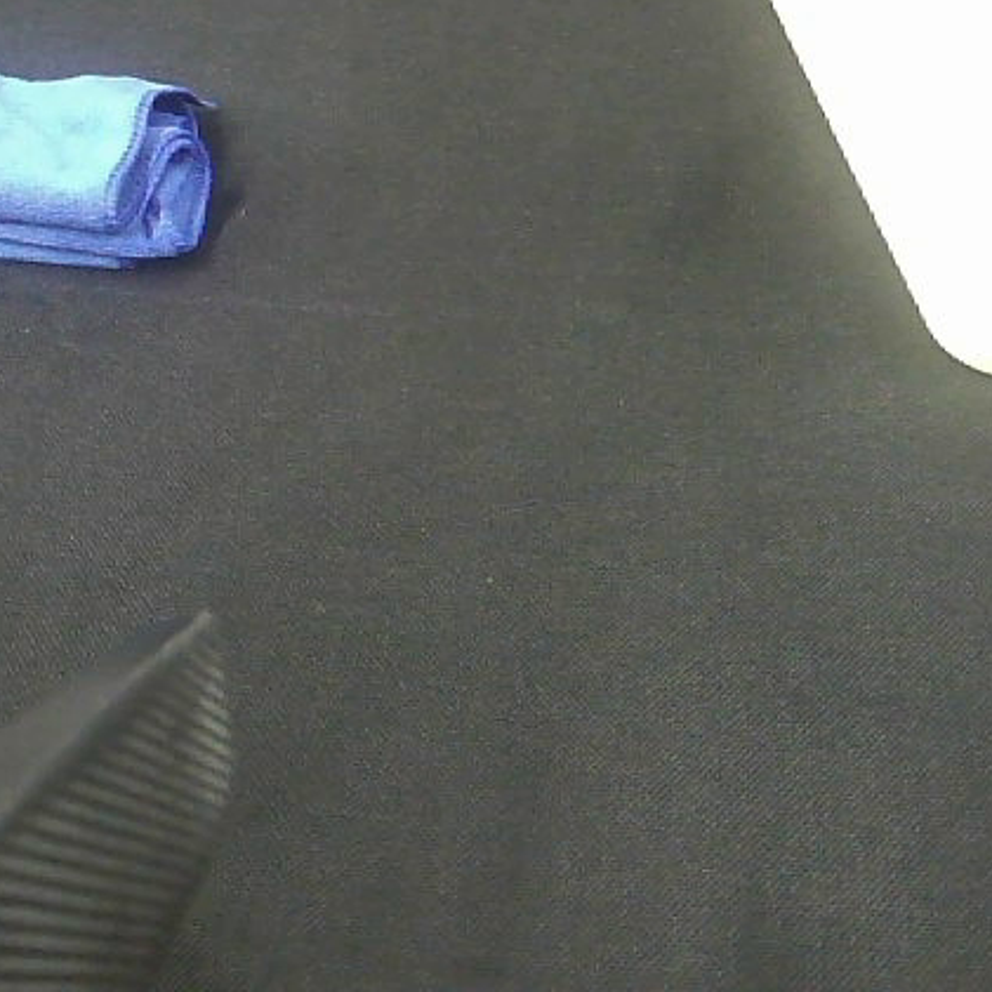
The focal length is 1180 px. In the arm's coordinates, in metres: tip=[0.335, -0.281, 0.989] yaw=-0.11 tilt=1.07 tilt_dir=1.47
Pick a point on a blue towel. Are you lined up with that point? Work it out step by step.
Blue towel: pixel (69, 189)
Where the gripper would land if it went straight down: below the picture
Gap right in the picture ≈ -0.205 m
Gap up in the picture ≈ 0.297 m
Picture right, in the arm's axes = (cos(yaw), sin(yaw)) = (cos(-0.11), sin(-0.11)) = (0.994, -0.110)
Picture up, in the arm's axes = (-sin(yaw), cos(yaw)) = (0.110, 0.994)
Move = gap right * picture right + gap up * picture up = -0.205 * (0.994, -0.110) + 0.297 * (0.110, 0.994) = (-0.171, 0.318) m
Target = tip + move = (0.335, -0.281) + (-0.171, 0.318) = (0.164, 0.037) m
Length of the move = sqrt((-0.171)^2 + 0.318^2) = 0.361 m
Lined up (within 0.02 m)? 0.361 >= 0.02, so no
